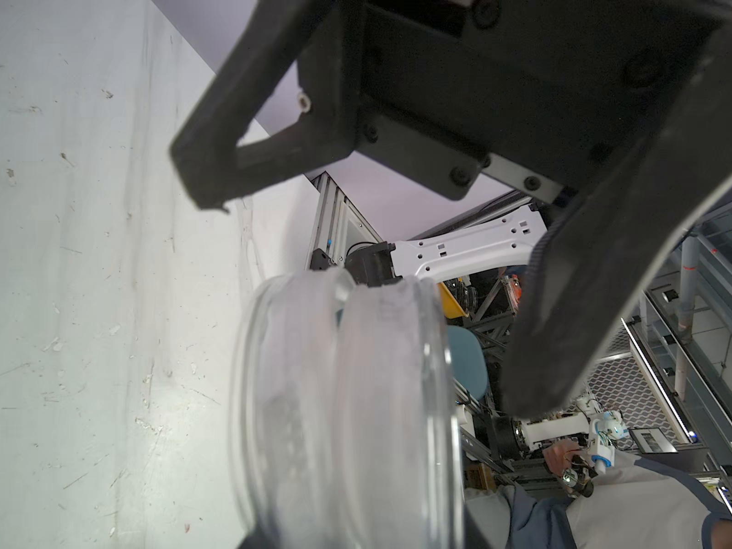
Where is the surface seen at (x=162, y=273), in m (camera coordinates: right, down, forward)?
(-0.202, -0.001, 0.307)

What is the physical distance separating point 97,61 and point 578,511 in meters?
1.215

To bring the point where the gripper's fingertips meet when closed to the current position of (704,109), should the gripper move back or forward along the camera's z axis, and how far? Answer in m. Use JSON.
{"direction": "back", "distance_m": 0.039}

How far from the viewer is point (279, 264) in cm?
45.6

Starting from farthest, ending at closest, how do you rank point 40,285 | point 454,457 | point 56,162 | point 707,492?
point 707,492 → point 56,162 → point 40,285 → point 454,457

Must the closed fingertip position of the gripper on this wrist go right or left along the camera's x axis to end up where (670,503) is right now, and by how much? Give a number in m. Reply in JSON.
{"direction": "right", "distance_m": 0.681}

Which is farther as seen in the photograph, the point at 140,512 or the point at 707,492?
the point at 707,492

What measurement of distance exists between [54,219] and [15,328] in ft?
0.283

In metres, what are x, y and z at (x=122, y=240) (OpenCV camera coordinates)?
(-0.225, -0.029, 0.287)

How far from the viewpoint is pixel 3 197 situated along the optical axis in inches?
9.00

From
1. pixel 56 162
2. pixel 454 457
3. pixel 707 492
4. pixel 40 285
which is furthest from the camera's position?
pixel 707 492

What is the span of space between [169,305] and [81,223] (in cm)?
9.4

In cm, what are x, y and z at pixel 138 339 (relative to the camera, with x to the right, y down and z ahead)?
(-19.8, 5.3, 27.1)

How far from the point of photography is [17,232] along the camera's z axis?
0.228 m

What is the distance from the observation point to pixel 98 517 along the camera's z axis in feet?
0.702

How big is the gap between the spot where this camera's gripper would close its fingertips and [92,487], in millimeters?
241

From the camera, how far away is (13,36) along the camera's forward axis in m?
0.269

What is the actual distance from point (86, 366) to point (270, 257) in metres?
0.239

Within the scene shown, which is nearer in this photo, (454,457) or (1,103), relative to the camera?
(454,457)

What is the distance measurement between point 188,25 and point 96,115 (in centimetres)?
28.5

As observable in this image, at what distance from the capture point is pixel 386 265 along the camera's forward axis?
42.3cm

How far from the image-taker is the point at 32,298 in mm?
223

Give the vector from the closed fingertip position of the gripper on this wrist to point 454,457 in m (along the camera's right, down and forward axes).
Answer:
(0.014, -0.022, -0.046)

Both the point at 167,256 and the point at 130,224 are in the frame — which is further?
the point at 167,256

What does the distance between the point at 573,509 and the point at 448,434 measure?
1.049 m

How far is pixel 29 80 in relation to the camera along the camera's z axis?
267 mm

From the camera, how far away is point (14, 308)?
0.214m
